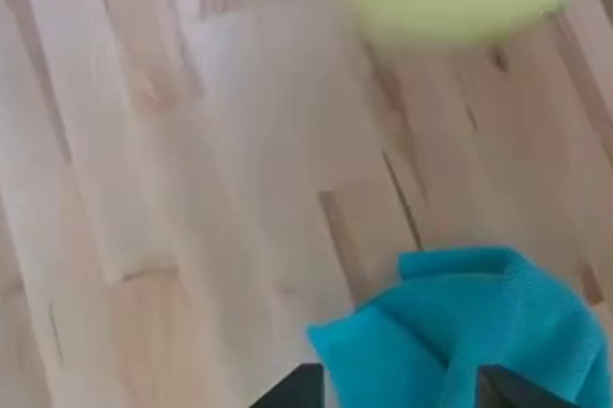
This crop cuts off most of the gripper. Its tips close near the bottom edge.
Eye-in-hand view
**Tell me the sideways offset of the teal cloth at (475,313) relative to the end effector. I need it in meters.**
From here, 0.04m to the right.

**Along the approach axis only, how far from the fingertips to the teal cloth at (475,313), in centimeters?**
The teal cloth at (475,313): 16cm.

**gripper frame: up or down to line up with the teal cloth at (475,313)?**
Move down.

